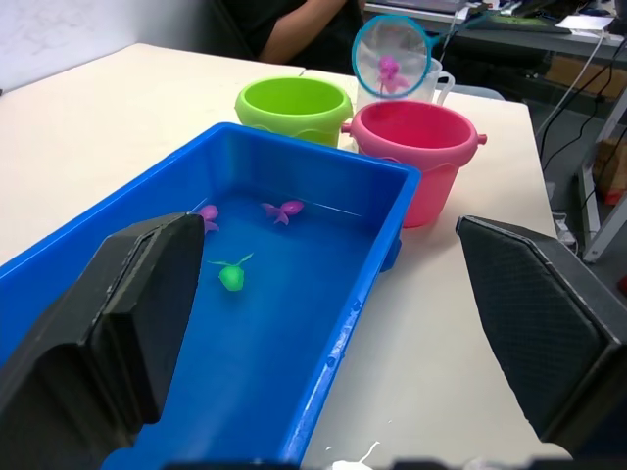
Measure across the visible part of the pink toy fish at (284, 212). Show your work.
Actual size ≈ 3.1 cm
Edge pixels: (266, 214), (298, 212)
Size in the image = √((298 - 266)² + (214 - 212)²) = 32 px
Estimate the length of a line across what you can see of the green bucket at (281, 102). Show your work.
Actual size ≈ 10.9 cm
Edge pixels: (240, 92), (347, 118)
Size in the image = √((347 - 240)² + (118 - 92)²) = 110 px
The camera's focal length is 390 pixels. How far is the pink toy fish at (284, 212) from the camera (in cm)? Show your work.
Depth = focal length · actual size / size in the image = 390 · 3.1 / 32 = 37.8 cm
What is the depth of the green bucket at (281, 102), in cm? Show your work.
Depth = focal length · actual size / size in the image = 390 · 10.9 / 110 = 38.6 cm
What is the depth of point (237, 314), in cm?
27.2
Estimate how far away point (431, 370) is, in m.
0.26
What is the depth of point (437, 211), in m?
0.36
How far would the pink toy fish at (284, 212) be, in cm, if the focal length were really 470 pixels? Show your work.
Depth = focal length · actual size / size in the image = 470 · 3.1 / 32 = 45.5 cm
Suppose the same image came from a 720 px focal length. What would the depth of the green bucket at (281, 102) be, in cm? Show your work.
Depth = focal length · actual size / size in the image = 720 · 10.9 / 110 = 71.3 cm
